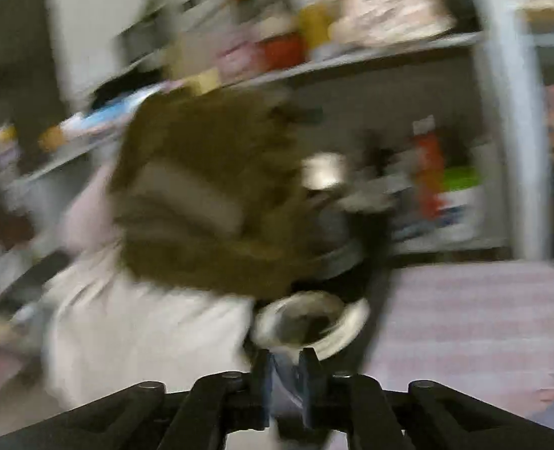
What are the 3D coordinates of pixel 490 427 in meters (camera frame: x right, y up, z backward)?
(0.048, -0.044, -0.065)

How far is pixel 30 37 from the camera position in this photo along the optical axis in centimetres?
104.6

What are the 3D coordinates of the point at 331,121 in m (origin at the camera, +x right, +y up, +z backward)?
(0.107, 0.209, -0.729)

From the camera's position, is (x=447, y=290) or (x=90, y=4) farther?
(x=90, y=4)

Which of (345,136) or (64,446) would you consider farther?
(345,136)

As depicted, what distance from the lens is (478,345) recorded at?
1.100 feet

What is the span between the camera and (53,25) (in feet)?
3.339

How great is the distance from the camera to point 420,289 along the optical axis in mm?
478

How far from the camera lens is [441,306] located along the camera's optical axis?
16.70 inches

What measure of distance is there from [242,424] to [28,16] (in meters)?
1.580

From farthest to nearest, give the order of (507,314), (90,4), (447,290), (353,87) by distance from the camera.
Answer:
(90,4), (353,87), (447,290), (507,314)

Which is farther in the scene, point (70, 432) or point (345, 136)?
point (345, 136)

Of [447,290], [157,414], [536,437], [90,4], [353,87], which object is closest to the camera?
[536,437]

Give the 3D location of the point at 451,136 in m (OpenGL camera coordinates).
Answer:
(0.328, 0.175, -0.649)

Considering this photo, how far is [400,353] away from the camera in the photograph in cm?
35.2

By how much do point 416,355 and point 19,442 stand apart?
1.177ft

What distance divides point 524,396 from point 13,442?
351 mm

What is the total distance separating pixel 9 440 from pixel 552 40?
0.628 metres

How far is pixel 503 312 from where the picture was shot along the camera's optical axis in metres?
0.384

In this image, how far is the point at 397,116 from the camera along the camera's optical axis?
676 mm

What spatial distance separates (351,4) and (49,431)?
511mm

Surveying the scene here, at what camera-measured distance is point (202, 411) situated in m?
0.076

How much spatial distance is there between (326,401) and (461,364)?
0.291 m
